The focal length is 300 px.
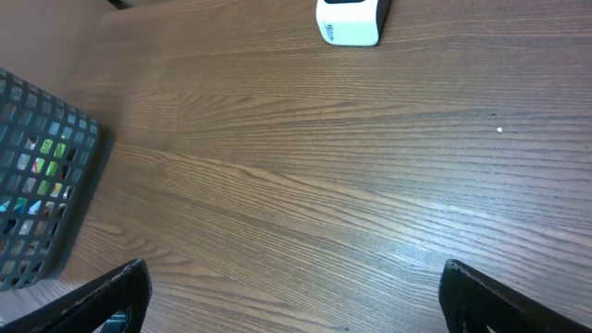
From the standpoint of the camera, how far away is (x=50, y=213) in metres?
0.55

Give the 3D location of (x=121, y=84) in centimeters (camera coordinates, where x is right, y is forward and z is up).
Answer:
(-41.3, 71.7, 19.4)

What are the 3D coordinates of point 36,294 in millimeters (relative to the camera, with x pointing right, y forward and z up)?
(-529, 612, -267)

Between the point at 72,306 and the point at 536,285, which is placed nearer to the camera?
the point at 72,306

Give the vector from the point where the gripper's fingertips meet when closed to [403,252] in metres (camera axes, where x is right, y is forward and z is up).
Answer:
(0.124, 0.241, -0.064)

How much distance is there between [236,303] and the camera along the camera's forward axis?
408 millimetres

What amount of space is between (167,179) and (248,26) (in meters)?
0.33

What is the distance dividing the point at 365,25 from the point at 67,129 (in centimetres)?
55.8

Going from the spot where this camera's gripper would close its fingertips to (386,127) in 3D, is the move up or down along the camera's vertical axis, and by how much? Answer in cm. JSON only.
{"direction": "up", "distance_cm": 8.4}

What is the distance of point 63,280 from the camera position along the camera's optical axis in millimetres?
588

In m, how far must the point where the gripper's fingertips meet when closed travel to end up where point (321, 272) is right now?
0.29

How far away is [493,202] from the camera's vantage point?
312 millimetres

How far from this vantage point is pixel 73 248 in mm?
605

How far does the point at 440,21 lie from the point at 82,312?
0.47 m

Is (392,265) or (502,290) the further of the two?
(392,265)

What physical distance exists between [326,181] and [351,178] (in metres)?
0.03

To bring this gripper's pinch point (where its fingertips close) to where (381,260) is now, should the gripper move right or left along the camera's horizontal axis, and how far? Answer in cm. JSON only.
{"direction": "right", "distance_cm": 10.2}

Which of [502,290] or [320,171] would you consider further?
[320,171]

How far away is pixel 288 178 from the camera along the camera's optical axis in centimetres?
43.1

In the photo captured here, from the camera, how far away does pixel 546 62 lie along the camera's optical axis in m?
0.33

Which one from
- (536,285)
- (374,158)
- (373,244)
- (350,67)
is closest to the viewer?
(536,285)

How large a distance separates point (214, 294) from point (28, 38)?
35.27 inches

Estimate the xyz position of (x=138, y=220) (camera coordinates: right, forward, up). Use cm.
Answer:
(-28.3, 54.5, -10.2)

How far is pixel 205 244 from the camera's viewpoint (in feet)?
1.51

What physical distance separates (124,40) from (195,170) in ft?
1.66

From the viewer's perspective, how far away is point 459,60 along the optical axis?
373 millimetres

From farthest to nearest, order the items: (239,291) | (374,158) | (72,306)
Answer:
(239,291) > (374,158) > (72,306)
